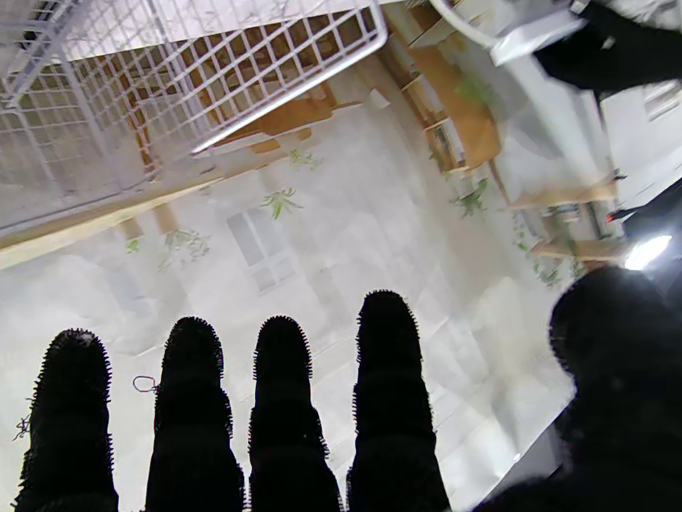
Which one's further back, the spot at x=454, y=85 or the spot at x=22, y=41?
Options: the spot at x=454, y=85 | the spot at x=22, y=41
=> the spot at x=454, y=85
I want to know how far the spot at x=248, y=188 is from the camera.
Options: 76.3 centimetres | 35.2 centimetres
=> 76.3 centimetres
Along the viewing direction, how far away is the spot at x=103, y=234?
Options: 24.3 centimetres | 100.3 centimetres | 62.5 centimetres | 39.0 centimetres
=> 62.5 centimetres
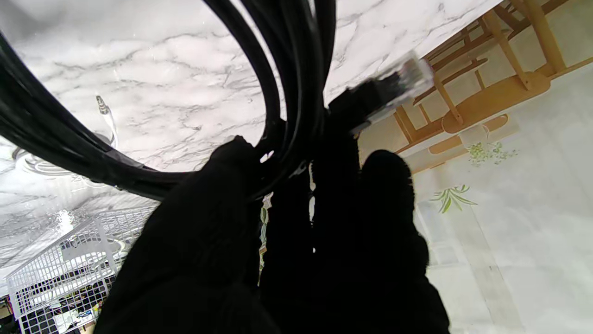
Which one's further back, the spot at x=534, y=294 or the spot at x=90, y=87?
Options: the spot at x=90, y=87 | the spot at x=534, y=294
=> the spot at x=534, y=294
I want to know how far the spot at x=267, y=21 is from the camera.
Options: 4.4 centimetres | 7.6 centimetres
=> 7.6 centimetres
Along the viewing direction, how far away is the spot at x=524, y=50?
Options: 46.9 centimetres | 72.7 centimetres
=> 46.9 centimetres
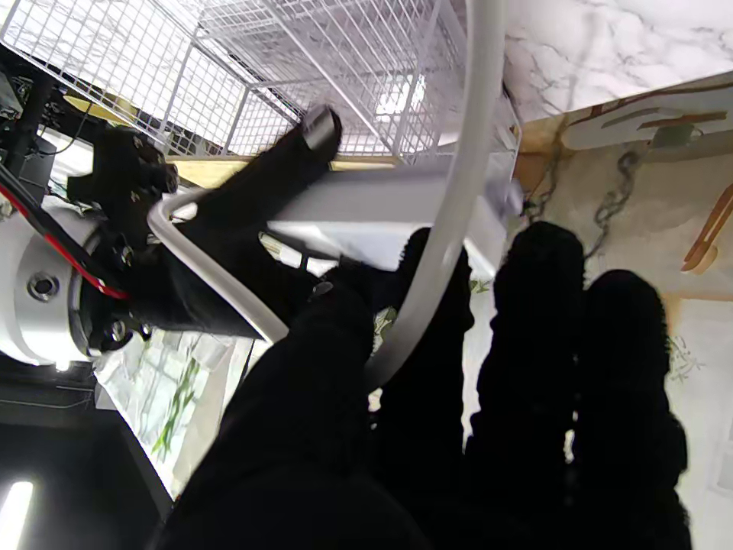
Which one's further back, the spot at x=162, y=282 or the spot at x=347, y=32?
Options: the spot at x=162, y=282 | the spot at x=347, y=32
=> the spot at x=347, y=32
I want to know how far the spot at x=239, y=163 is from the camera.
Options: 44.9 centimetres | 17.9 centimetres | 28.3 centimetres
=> 44.9 centimetres
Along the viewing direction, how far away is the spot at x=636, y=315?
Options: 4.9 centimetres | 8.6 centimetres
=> 8.6 centimetres
